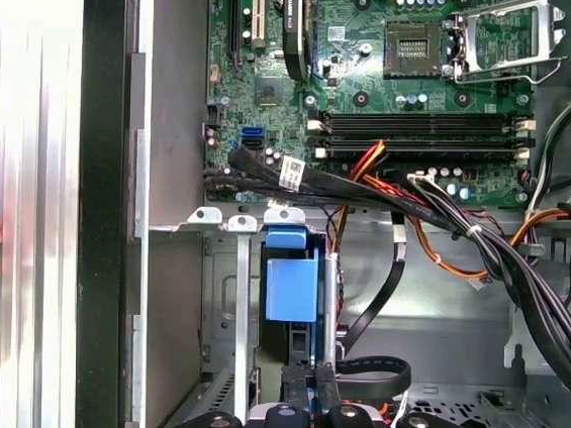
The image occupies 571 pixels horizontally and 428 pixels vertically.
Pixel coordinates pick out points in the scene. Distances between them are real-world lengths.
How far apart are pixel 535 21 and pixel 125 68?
27.8cm

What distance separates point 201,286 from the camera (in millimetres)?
323

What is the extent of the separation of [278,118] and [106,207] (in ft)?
0.595

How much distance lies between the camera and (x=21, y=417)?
0.342m

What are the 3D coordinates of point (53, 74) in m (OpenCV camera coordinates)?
(-0.203, -0.122, 0.350)

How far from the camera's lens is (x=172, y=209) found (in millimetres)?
252

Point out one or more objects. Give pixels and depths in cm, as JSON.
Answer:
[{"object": "green motherboard", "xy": [367, 80], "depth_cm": 30.8}]

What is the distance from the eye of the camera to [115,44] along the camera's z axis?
0.161 m

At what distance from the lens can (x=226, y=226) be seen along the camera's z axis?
173mm

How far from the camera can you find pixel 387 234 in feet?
1.047

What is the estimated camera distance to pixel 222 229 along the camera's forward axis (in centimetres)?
17.5

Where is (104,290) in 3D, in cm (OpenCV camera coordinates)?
(-7.2, 3.0, 15.8)

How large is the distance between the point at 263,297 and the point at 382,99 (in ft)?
0.654

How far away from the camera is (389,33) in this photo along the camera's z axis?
306 mm

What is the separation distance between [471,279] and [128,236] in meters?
0.259

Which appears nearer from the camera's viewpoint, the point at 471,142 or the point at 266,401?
the point at 266,401

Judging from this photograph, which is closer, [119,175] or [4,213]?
[119,175]

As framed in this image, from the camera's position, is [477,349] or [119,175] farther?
[477,349]
